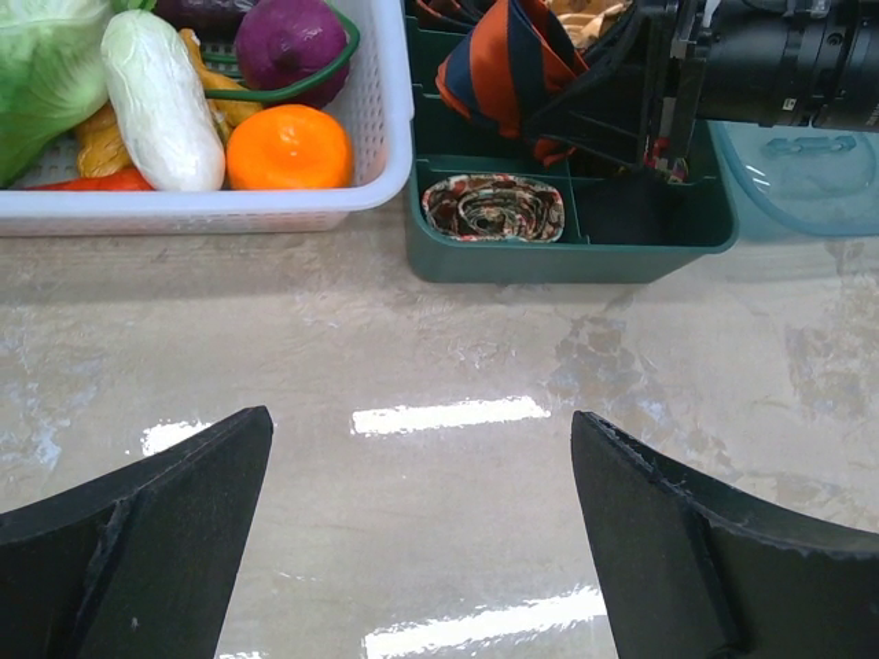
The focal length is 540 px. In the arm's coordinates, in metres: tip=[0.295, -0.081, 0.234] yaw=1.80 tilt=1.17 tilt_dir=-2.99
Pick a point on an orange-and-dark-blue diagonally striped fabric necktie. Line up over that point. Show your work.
Orange-and-dark-blue diagonally striped fabric necktie: pixel (517, 58)
Spot straight below the gripper: (369, 476)
Gap right in the image ≈ 0.065 m
Gap up in the image ≈ 0.221 m
Image right, in the arm's axes = (cos(yaw), sin(yaw)) = (cos(1.80), sin(1.80)) = (-0.227, 0.974)
Image up, in the arm's axes = (-sin(yaw), cos(yaw)) = (-0.974, -0.227)
Move = gap right · image right + gap up · image up = 0.065 · (-0.227, 0.974) + 0.221 · (-0.974, -0.227) = (-0.230, 0.013) m
Target = tip + move = (0.295, -0.081) + (-0.230, 0.013) = (0.065, -0.068) m
Distance to move = √((-0.230)² + 0.013²) = 0.230 m
Lined up already (within 0.02 m)? 0.230 ≥ 0.02, so no
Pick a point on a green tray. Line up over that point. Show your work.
Green tray: pixel (453, 147)
Spot straight below the gripper: (369, 476)
Gap right in the image ≈ 0.056 m
Gap up in the image ≈ 0.259 m
Image right, in the arm's axes = (cos(yaw), sin(yaw)) = (cos(1.80), sin(1.80)) = (-0.227, 0.974)
Image up, in the arm's axes = (-sin(yaw), cos(yaw)) = (-0.974, -0.227)
Move = gap right · image right + gap up · image up = 0.056 · (-0.227, 0.974) + 0.259 · (-0.974, -0.227) = (-0.265, -0.004) m
Target = tip + move = (0.295, -0.081) + (-0.265, -0.004) = (0.030, -0.085) m
Distance to move = √((-0.265)² + (-0.004)²) = 0.265 m
Lined up already (within 0.02 m)? 0.265 ≥ 0.02, so no
